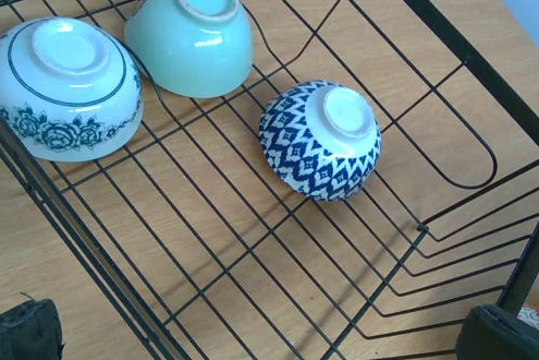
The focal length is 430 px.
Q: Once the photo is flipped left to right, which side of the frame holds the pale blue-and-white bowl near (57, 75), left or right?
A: right
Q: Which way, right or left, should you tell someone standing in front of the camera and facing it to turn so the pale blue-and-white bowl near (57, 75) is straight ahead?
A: right
